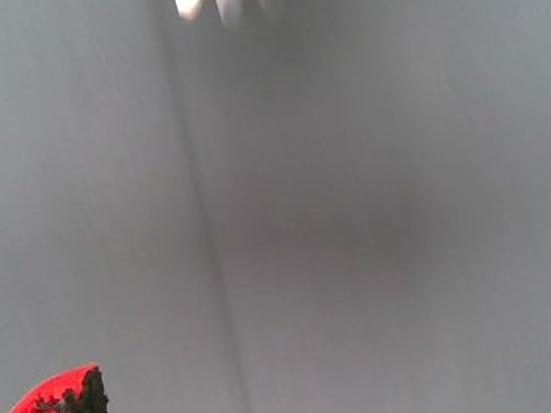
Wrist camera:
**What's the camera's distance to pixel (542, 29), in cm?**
17.3 cm

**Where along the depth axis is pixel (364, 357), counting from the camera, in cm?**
21.2 cm

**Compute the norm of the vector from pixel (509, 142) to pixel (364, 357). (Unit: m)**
0.086 m

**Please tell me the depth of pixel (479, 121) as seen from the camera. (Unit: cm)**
18.2 cm

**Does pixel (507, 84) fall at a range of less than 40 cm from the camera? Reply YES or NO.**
YES

